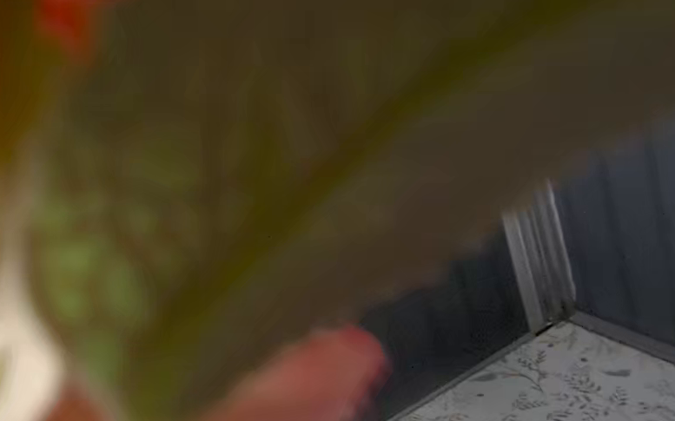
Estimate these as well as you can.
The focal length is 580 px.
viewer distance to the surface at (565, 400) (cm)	80
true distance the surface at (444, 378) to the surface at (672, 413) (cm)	24
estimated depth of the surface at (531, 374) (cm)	85
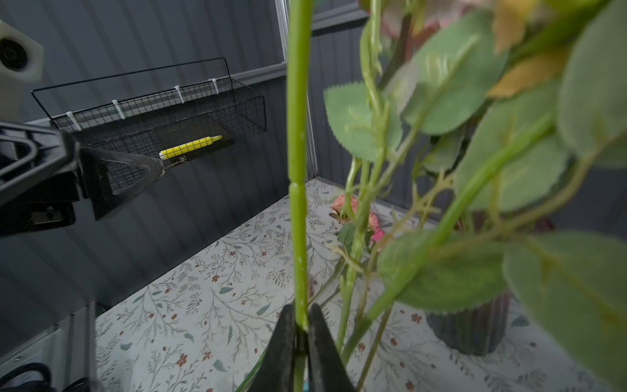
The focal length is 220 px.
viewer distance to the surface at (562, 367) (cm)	31
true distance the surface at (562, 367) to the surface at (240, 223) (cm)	76
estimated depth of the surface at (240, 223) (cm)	77
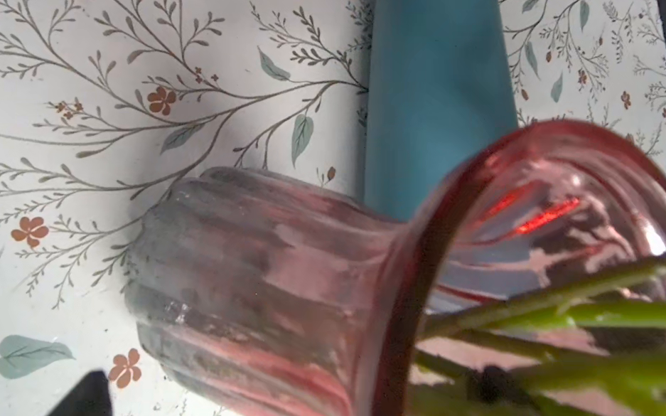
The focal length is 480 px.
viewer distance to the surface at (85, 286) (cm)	24
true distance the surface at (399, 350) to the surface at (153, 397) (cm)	22
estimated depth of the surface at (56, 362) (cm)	23
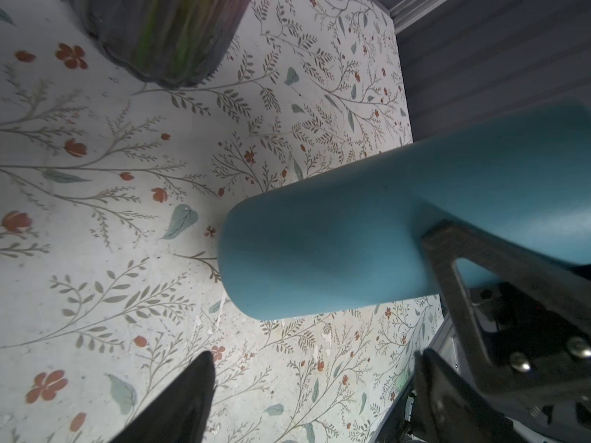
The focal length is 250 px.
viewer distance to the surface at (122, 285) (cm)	19
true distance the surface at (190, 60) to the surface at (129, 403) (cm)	23
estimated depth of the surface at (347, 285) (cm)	13
